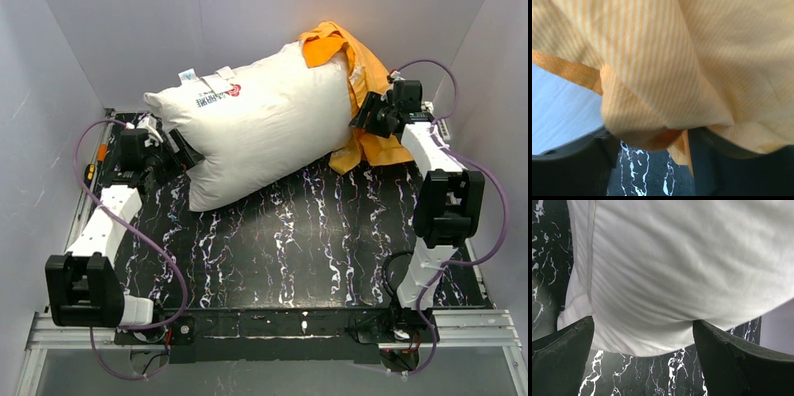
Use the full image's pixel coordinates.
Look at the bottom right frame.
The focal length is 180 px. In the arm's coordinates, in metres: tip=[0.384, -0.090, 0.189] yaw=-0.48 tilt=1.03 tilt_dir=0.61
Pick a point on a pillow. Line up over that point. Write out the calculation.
Pillow: at (679, 273)
Spot straight below the gripper: (642, 320)
Gap right in the picture ≈ 0.003 m
Gap up in the picture ≈ 0.036 m
Picture right, in the arm's axes = (cos(yaw), sin(yaw)) = (cos(-0.48), sin(-0.48)) = (0.887, -0.462)
Picture up, in the arm's axes = (-sin(yaw), cos(yaw)) = (0.462, 0.887)
Move = gap right · picture right + gap up · picture up = 0.003 · (0.887, -0.462) + 0.036 · (0.462, 0.887) = (0.019, 0.031) m
Target = tip + move = (0.384, -0.090) + (0.019, 0.031) = (0.403, -0.059) m
Distance to move = √(0.019² + 0.031²) = 0.036 m
Lined up to begin with (within 0.02 m)? 0.036 ≥ 0.02, so no
